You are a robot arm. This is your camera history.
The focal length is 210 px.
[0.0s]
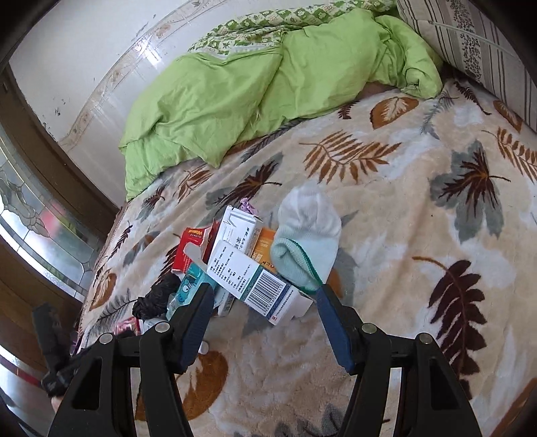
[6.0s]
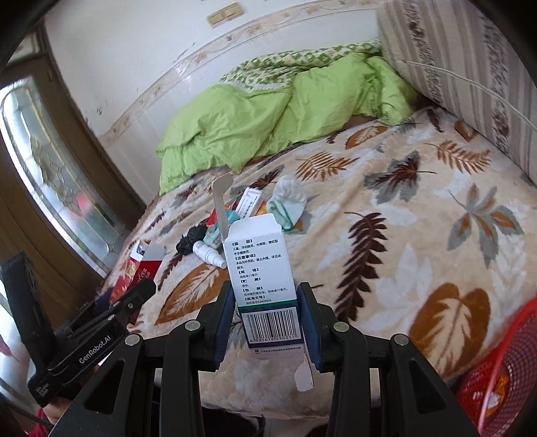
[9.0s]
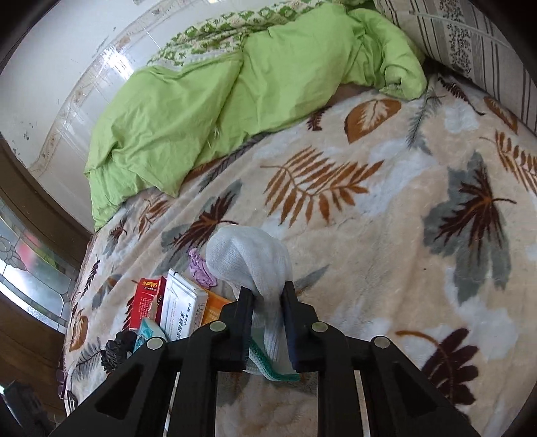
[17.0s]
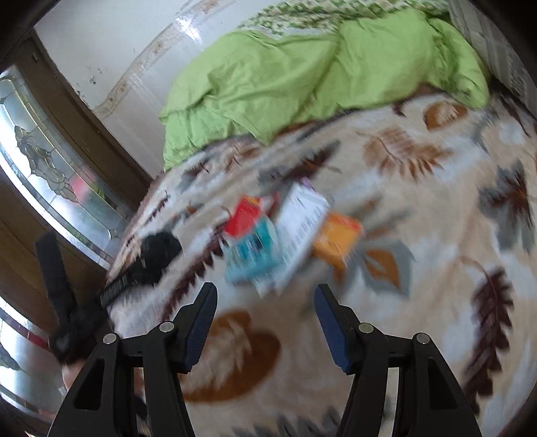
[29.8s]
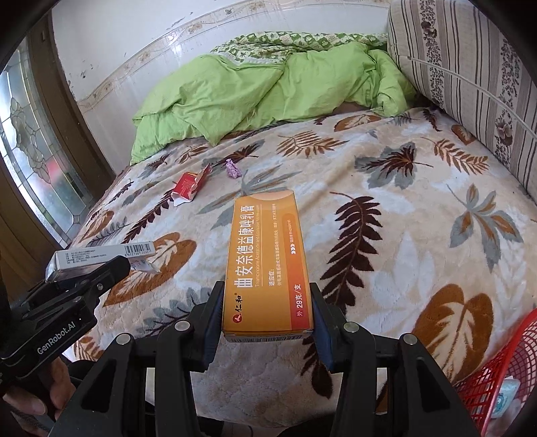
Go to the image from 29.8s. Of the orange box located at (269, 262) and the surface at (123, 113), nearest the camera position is the orange box located at (269, 262).
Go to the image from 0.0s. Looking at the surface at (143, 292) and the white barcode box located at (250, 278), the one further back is the surface at (143, 292).
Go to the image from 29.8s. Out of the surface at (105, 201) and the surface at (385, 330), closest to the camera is the surface at (385, 330).
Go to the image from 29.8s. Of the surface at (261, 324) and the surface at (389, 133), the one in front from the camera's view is the surface at (261, 324).
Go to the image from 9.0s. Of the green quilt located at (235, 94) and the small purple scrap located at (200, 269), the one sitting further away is the green quilt.
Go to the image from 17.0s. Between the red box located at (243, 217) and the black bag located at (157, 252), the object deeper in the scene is the red box.
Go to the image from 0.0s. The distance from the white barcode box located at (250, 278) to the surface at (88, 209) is 44.4 inches.
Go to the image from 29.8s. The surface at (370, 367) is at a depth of 2.0 inches.
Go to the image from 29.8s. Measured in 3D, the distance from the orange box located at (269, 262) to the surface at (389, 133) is 16.6 inches.
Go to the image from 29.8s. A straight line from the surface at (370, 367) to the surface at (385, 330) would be 4.2 inches long.
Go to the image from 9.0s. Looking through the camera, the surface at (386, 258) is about 5.6 inches away.
